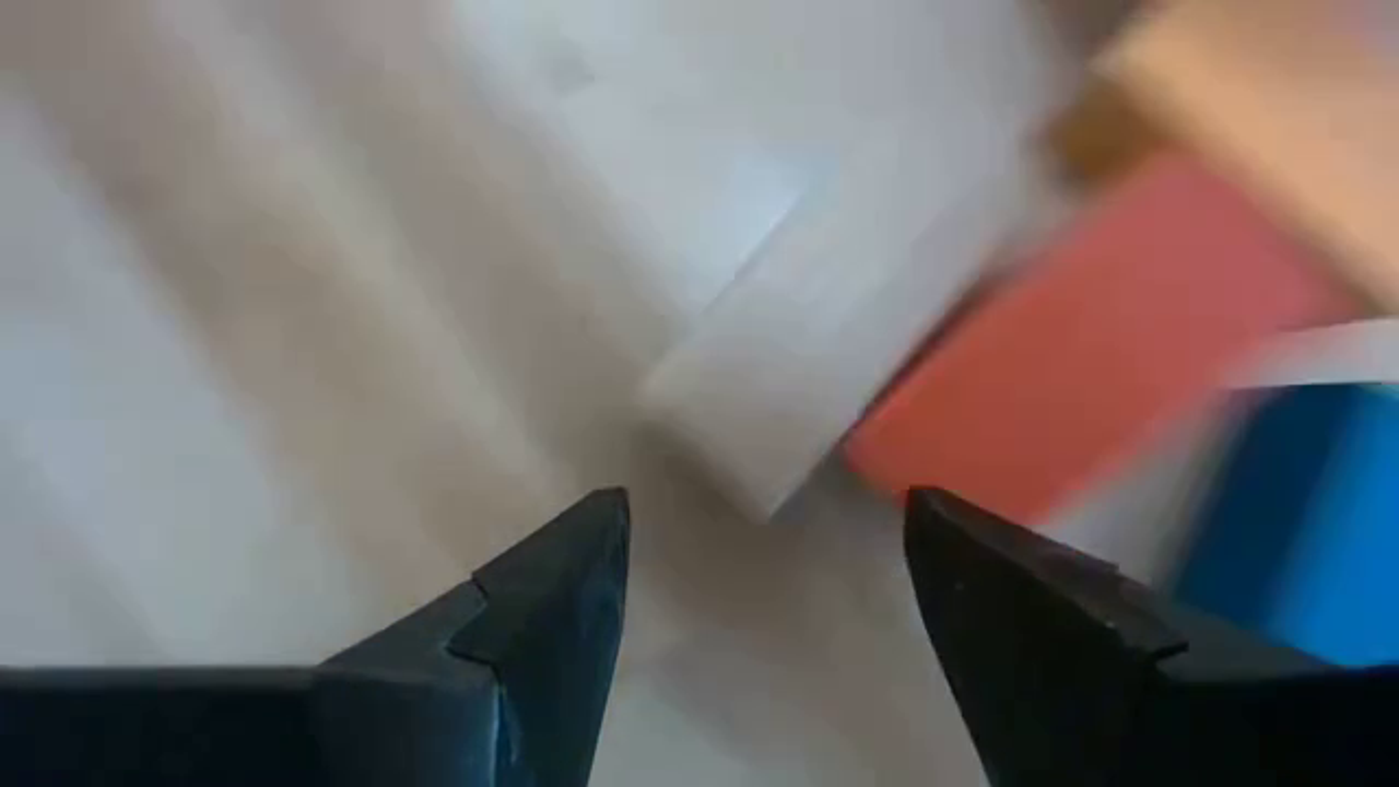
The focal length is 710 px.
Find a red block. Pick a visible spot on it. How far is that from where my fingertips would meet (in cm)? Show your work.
Where the fingertips would meet: at (776, 517), depth ≈ 10.9 cm
Red block: at (1050, 361), depth ≈ 11.0 cm
Ahead = object depth - fingertip depth = 11.0 - 10.9 = 0.1 cm
Right of the fingertips ≈ 4.3 cm
Down from the fingertips ≈ -2.4 cm
Total distance = √(ahead² + right² + down²) = √(0.1² + 4.3² + (-2.4)²) = 4.9 cm
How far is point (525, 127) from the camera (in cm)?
14.1
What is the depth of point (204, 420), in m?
0.14
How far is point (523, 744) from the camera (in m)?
0.07
